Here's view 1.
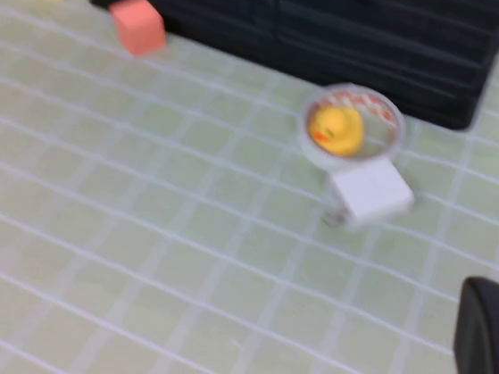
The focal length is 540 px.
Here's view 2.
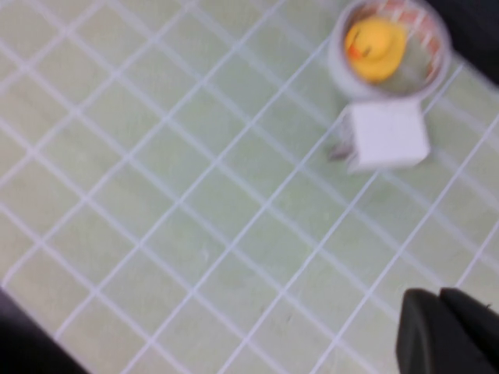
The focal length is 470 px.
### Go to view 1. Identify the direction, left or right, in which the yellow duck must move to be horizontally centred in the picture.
left

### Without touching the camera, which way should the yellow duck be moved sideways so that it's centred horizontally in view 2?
left

